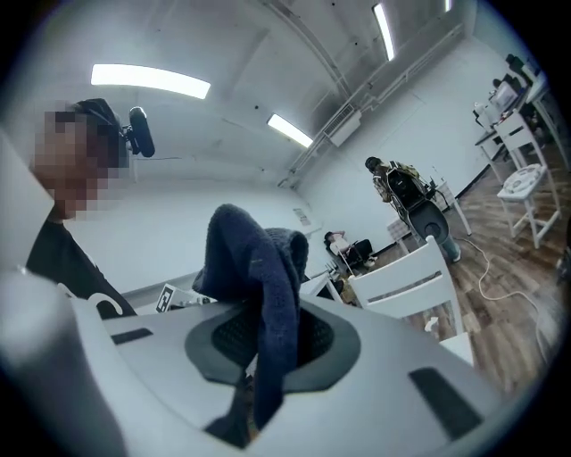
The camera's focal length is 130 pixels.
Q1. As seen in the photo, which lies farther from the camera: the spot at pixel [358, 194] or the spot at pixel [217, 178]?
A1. The spot at pixel [358, 194]

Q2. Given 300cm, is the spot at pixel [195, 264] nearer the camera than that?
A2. Yes

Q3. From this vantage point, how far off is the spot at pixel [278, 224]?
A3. 284cm

